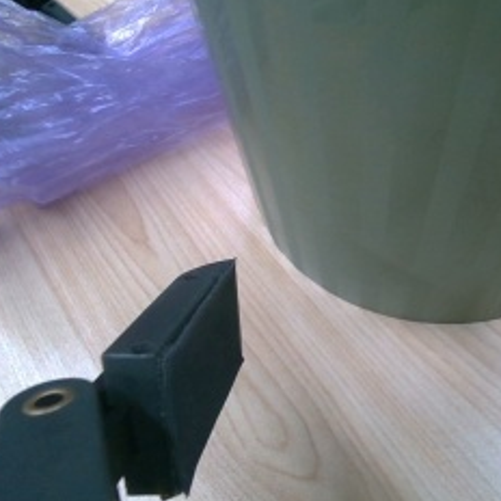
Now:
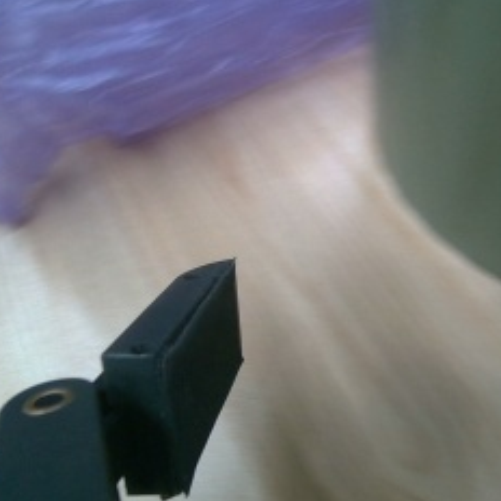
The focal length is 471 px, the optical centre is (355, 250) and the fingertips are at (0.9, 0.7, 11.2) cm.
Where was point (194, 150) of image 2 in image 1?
[102, 214]
